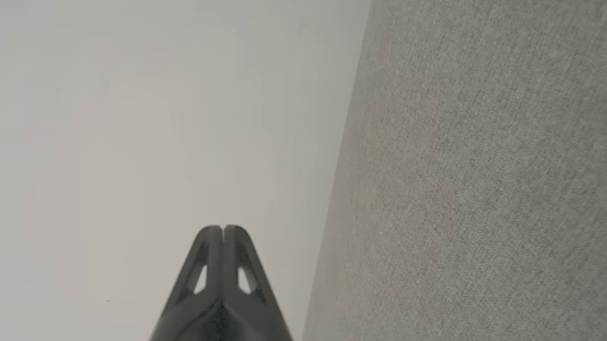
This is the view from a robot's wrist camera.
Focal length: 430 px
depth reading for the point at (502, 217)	187 millimeters
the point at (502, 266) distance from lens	186 millimeters
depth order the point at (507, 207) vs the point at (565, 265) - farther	The point at (507, 207)
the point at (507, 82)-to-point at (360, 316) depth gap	125 millimeters
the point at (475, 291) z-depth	199 millimeters
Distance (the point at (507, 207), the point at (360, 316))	163 millimeters
